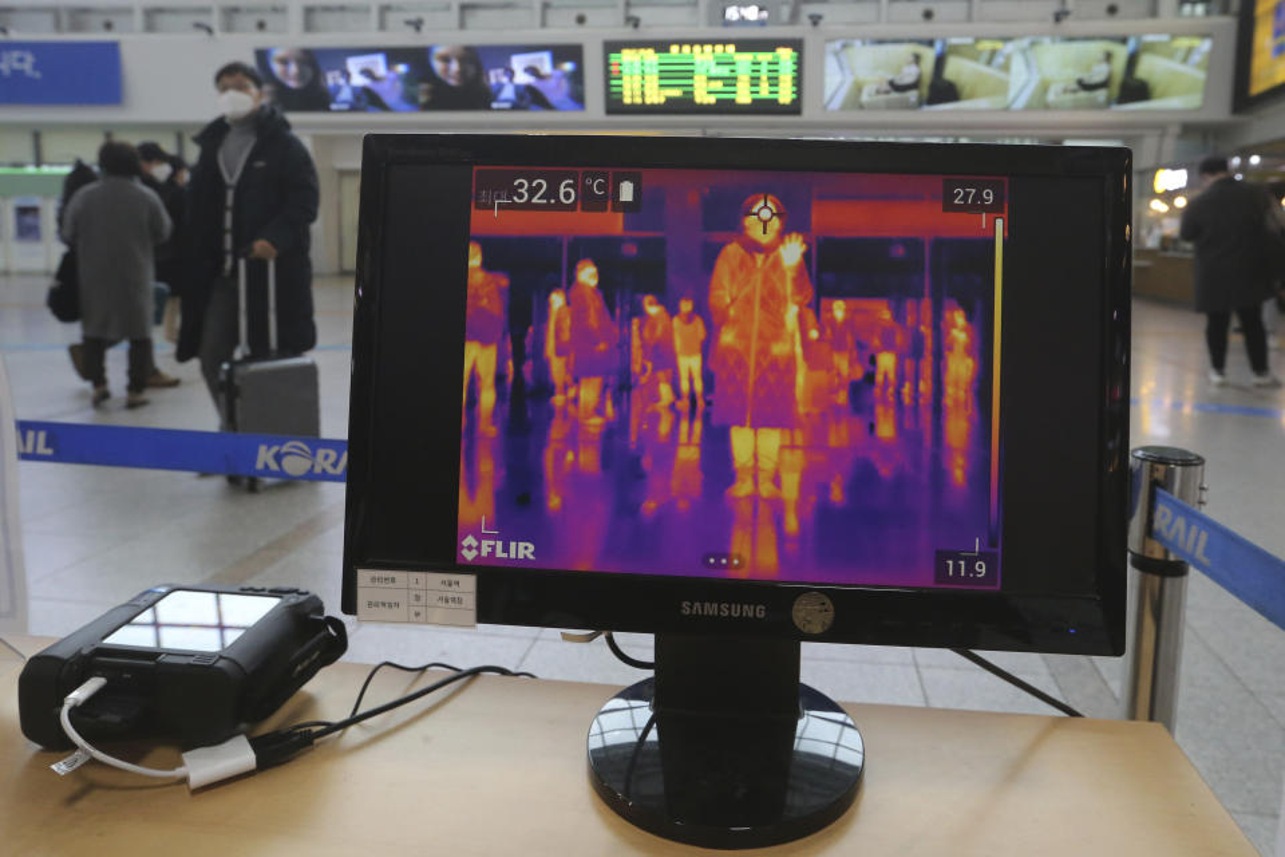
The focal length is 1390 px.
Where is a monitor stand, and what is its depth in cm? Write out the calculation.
Location: (726, 746)
Edge pixels: (589, 735), (862, 757)
Size in the image = √((862 - 589)² + (757 - 735)²) = 274 px
Physical size ≈ 17.2 cm
Distance = focal length · physical size / size in the image = 1390 · 17.2 / 274 = 87.3 cm
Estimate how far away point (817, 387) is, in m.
0.835
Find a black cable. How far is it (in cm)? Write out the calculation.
Location: (317, 730)
Edge pixels: (256, 751), (532, 674)
Size in the image = √((532 - 256)² + (751 - 674)²) = 287 px
Physical size ≈ 18.3 cm
Distance = focal length · physical size / size in the image = 1390 · 18.3 / 287 = 88.6 cm
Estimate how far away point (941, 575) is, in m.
0.832
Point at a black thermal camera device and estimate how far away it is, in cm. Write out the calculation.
Location: (181, 663)
Edge pixels: (20, 700), (344, 628)
Size in the image = √((344 - 20)² + (700 - 628)²) = 332 px
Physical size ≈ 21.5 cm
Distance = focal length · physical size / size in the image = 1390 · 21.5 / 332 = 90.0 cm
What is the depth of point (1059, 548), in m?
0.829
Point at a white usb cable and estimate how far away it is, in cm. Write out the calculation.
Location: (193, 759)
Edge pixels: (59, 719), (252, 770)
Size in the image = √((252 - 59)² + (770 - 719)²) = 200 px
Physical size ≈ 12.4 cm
Distance = focal length · physical size / size in the image = 1390 · 12.4 / 200 = 86.2 cm
